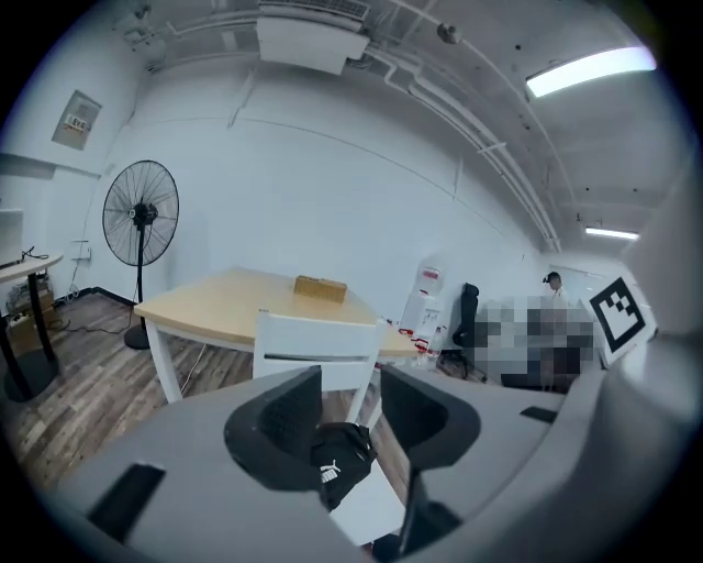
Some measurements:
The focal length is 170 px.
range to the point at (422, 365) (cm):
123
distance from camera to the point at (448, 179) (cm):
179
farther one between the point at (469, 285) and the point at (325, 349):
point at (469, 285)
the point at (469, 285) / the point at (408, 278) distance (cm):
108
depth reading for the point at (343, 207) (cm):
154
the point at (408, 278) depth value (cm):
189
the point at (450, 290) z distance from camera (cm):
212
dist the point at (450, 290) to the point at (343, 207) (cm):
180
